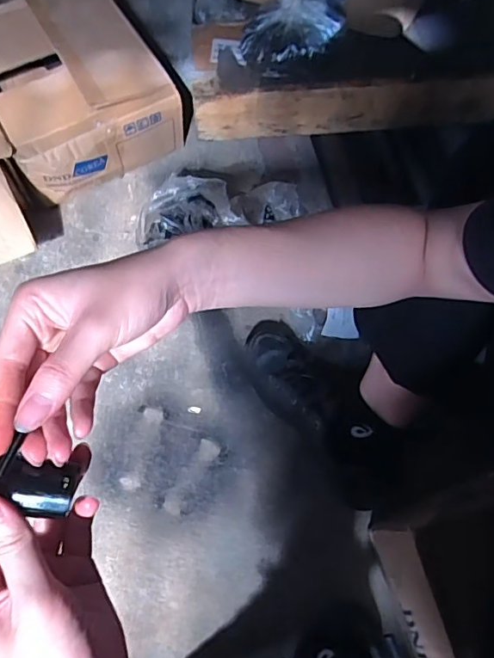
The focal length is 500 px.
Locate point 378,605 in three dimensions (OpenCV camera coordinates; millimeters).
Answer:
(163, 345, 647)

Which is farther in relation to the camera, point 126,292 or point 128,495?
point 128,495

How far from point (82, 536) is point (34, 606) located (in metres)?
0.07

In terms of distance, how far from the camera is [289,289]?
37.0 centimetres

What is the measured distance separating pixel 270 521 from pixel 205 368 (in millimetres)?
228

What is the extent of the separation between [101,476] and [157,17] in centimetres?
93.9

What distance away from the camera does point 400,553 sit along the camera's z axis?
0.58 metres

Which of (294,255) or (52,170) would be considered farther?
(52,170)

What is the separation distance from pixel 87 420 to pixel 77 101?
2.125 feet

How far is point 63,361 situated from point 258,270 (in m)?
0.15

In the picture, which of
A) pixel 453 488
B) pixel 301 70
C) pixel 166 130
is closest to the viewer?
pixel 453 488

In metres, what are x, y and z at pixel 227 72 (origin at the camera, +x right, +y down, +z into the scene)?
(-0.030, -0.384, 0.738)

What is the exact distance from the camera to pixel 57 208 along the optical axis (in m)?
0.84

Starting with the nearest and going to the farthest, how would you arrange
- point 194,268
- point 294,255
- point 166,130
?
1. point 194,268
2. point 294,255
3. point 166,130

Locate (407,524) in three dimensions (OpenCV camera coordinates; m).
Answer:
(0.180, 0.220, 0.581)

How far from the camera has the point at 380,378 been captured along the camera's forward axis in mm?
556

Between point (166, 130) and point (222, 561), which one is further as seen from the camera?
point (166, 130)

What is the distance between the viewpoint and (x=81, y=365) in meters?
0.26

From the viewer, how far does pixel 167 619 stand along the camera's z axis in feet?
2.04

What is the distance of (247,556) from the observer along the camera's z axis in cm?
65.4

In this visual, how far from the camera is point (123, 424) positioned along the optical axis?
713 millimetres

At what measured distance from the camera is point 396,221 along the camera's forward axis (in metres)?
0.39

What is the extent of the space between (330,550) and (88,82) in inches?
30.14
